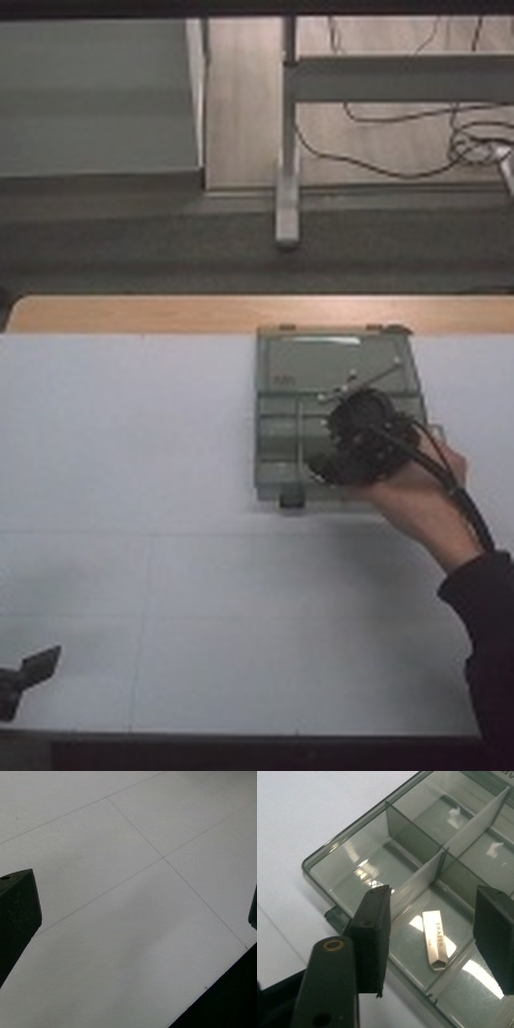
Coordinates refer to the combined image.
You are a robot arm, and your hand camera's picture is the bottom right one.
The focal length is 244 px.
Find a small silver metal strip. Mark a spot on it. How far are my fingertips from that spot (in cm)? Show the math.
Where the fingertips would meet: at (430, 907), depth: about 11.2 cm
Small silver metal strip: at (435, 941), depth: about 15.4 cm
Forward = object depth - fingertip depth = 15.4 - 11.2 = 4.2 cm
Right of the fingertips: about 0.7 cm
Down from the fingertips: about 2.4 cm
Total distance = sqrt(forward^2 + right^2 + down^2) = sqrt(4.2^2 + 0.7^2 + 2.4^2) = 4.9 cm
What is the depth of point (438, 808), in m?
0.20
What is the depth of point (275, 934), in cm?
16.0
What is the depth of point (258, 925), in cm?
16.2
